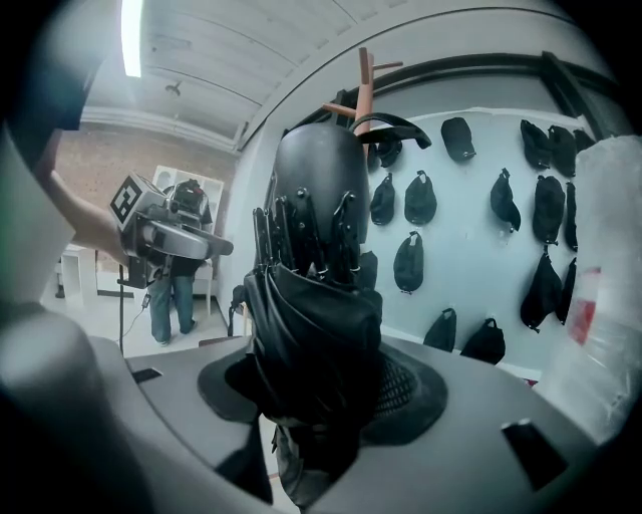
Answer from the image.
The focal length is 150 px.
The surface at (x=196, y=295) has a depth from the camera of 196.5cm.
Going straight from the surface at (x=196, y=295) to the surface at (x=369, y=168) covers 280.5cm.
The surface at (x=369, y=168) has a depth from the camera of 85.3cm.
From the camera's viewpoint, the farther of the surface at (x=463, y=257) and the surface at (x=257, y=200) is the surface at (x=257, y=200).
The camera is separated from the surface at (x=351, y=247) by 8.7cm.
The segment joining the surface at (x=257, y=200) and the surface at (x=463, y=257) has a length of 184.0cm.
